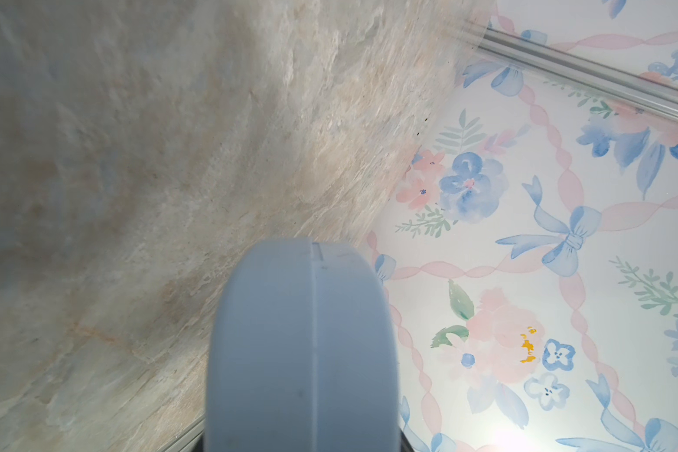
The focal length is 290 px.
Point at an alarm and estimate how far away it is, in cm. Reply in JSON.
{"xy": [304, 359], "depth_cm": 5.6}
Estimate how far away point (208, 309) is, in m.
0.199
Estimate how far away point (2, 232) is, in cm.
7.7
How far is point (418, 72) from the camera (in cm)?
34.4
